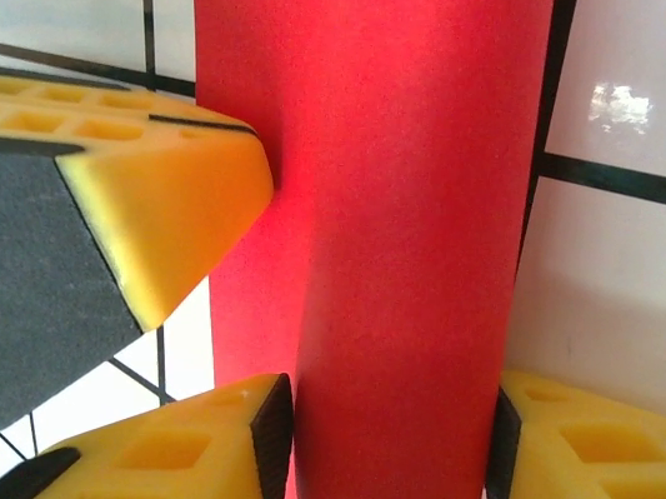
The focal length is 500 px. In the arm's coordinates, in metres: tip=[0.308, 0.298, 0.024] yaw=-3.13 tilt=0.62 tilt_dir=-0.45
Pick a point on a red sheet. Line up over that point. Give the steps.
Red sheet: pixel (375, 36)
Where the gripper would land: (384, 396)
Gap right in the image: about 0.009 m
Gap up in the image: about 0.062 m
Image right, in the arm's axes = (cos(yaw), sin(yaw)) = (cos(-3.13), sin(-3.13)) = (-1.000, -0.012)
Image up, in the arm's axes = (-sin(yaw), cos(yaw)) = (0.012, -1.000)
Move = gap right * image right + gap up * image up = 0.009 * (-1.000, -0.012) + 0.062 * (0.012, -1.000) = (-0.008, -0.062) m
Target = tip + move = (0.308, 0.298) + (-0.008, -0.062) = (0.300, 0.236) m
Length of the move = sqrt((-0.008)^2 + (-0.062)^2) = 0.063 m
Lined up to begin with (within 0.02 m)? 0.063 >= 0.02, so no
